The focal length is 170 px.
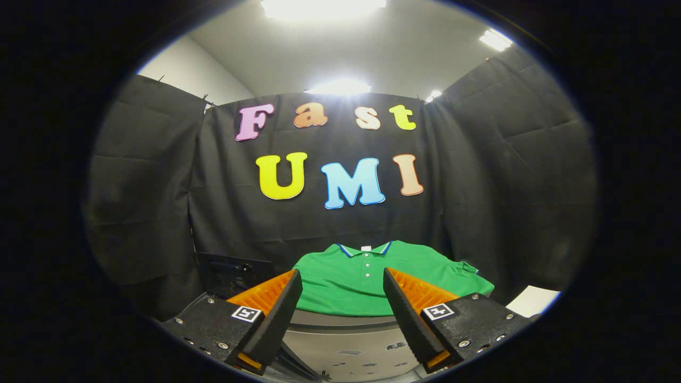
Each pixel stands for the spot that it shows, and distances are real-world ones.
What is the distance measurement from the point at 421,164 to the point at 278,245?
1045 mm

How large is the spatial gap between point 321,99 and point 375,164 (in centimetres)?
70.1

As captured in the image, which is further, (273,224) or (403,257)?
(273,224)

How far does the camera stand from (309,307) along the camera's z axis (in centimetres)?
21.9

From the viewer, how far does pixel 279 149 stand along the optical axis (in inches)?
39.89

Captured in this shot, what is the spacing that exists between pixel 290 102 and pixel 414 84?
2.33 m

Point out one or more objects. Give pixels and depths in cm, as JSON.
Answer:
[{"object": "dark raised panel", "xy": [231, 274], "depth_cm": 42.5}, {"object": "green polo shirt", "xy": [367, 282], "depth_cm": 29.4}]

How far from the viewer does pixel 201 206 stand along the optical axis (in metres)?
0.80

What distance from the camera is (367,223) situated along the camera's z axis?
3.268 feet

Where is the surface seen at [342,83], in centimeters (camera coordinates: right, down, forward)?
(-4.3, -213.9, 222.9)

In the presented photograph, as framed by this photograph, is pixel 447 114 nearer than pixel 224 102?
Yes

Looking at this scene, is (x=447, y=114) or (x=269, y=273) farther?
(x=447, y=114)

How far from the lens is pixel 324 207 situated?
1008 millimetres

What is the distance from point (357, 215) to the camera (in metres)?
1.00

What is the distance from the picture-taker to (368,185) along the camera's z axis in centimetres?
101.6

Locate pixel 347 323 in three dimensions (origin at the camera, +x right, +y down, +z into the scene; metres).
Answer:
(0.004, 0.201, 0.184)

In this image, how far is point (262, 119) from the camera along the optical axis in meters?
1.00

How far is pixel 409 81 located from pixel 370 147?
7.380ft
